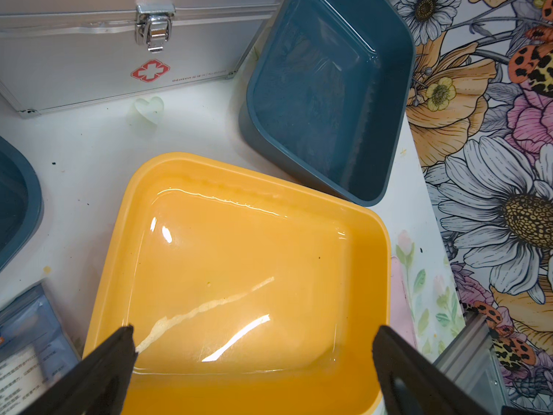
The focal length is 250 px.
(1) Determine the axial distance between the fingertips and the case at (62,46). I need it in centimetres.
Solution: 15.4 centimetres
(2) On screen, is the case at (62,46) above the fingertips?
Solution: yes
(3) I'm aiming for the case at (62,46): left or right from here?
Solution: left
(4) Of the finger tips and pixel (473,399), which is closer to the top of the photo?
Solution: the finger tips
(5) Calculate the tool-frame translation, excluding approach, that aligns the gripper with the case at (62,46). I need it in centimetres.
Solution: 14.7 centimetres left, then 10.1 centimetres up
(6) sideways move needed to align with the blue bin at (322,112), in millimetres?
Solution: 113 millimetres right
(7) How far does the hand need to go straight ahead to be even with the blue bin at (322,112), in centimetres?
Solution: 38.8 centimetres
